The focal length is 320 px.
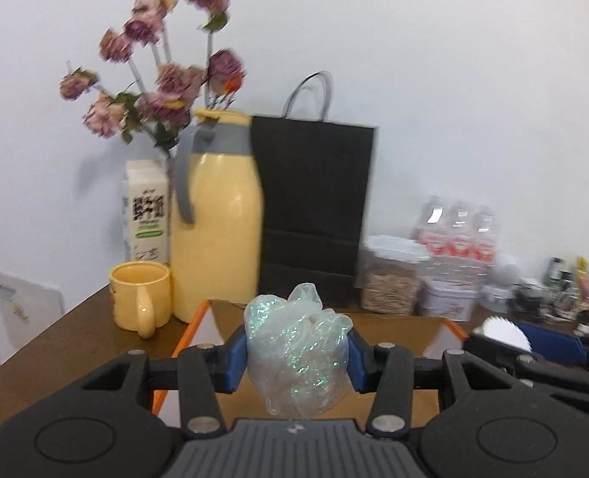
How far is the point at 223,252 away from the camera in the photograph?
43.0 centimetres

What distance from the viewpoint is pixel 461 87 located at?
55.9 centimetres

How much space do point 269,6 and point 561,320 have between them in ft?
3.269

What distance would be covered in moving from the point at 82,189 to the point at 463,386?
2.865 ft

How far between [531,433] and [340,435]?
0.141 ft

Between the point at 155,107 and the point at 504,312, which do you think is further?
the point at 504,312

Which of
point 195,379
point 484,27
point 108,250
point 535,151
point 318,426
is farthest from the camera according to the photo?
point 108,250

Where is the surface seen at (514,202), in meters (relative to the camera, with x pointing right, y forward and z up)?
(0.514, 0.607, 0.092)

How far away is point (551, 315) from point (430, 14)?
757 mm

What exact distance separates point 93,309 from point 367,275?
47.8 centimetres

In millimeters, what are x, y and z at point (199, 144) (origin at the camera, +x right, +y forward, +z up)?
(-130, 410, 132)

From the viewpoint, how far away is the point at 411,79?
1.868ft

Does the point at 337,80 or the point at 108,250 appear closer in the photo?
the point at 337,80

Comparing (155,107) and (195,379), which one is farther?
(155,107)

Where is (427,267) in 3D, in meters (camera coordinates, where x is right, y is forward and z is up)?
(0.274, 0.607, -0.056)

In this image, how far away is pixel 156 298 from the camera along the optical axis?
40.8cm

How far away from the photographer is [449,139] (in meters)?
0.591

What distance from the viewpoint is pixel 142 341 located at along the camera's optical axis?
38.1 centimetres

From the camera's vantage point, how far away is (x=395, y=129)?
1.966 ft

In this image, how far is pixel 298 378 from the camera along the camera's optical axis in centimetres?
11.6

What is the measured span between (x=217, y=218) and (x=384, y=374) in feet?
1.185

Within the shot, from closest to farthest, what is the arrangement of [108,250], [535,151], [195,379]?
[195,379] → [535,151] → [108,250]

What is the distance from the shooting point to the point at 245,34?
571 millimetres
